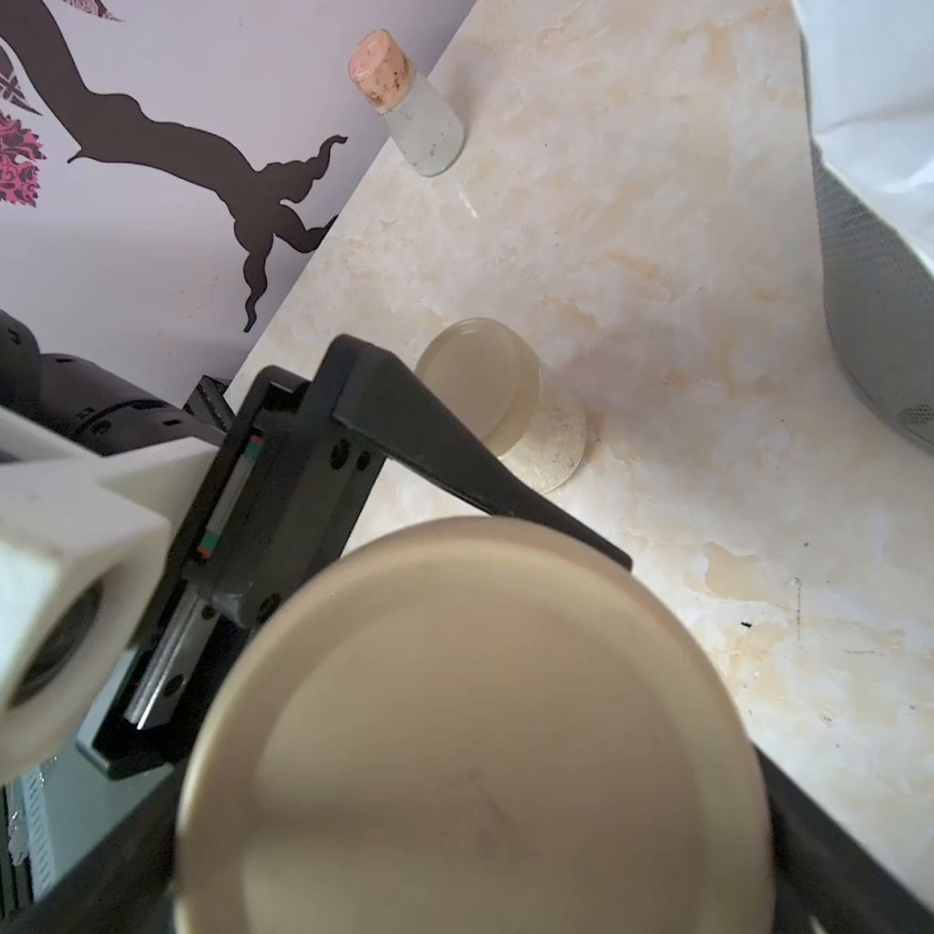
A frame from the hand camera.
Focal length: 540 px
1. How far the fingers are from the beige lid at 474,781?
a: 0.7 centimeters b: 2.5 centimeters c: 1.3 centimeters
b: 2.5 centimeters
